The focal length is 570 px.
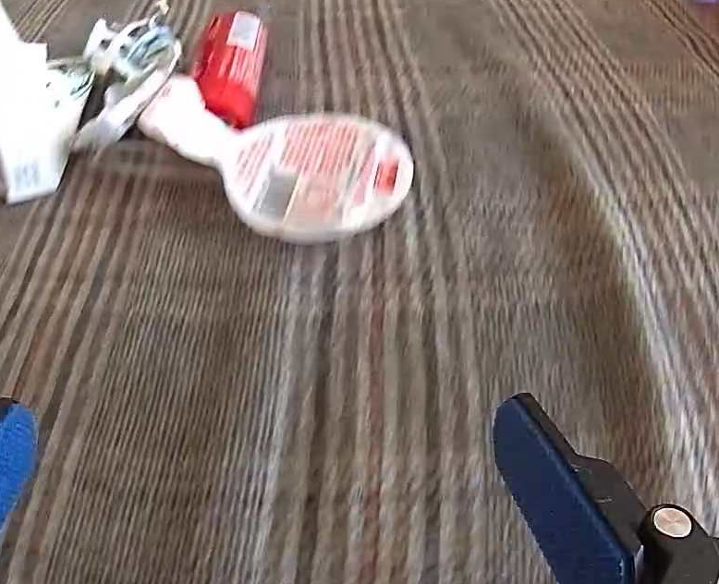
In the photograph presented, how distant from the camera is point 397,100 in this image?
0.856 feet

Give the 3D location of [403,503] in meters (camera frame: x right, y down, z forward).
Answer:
(0.014, 0.059, 0.151)

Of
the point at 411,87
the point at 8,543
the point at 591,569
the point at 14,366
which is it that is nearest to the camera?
the point at 591,569

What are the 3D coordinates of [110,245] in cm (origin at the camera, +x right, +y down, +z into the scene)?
(-9.7, -1.8, 20.8)

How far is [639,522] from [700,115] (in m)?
0.264

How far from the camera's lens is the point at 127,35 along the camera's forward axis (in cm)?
26.3

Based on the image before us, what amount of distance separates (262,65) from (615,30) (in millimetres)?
224

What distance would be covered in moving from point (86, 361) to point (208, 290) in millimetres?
50

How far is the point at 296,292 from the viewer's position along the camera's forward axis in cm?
19.4

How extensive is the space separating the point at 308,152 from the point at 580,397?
0.436 ft

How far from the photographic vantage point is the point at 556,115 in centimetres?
25.3

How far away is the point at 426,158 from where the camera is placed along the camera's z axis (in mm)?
235

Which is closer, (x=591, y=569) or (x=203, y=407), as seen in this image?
(x=591, y=569)

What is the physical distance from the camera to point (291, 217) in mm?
191

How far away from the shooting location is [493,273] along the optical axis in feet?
0.651

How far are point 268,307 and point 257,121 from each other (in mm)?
106

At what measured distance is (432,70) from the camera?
27.7 cm

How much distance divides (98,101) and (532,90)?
22.8 cm

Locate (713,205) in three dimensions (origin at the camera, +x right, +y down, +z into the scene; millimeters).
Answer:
(161, -34, 217)

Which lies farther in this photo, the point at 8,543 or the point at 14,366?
the point at 14,366

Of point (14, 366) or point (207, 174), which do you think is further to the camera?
point (207, 174)

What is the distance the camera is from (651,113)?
256 mm

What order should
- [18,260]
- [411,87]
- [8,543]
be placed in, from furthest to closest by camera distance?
[411,87]
[18,260]
[8,543]
